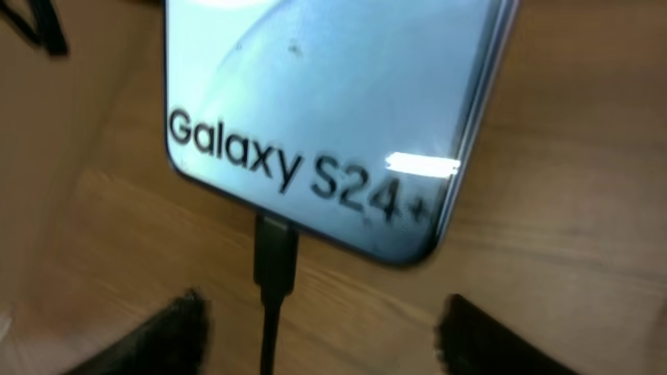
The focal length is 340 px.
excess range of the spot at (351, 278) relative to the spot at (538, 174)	5.1 centimetres
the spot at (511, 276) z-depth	31.3 centimetres
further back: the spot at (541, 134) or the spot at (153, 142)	the spot at (153, 142)
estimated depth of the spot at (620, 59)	32.7 centimetres
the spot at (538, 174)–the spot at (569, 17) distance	18.2 centimetres
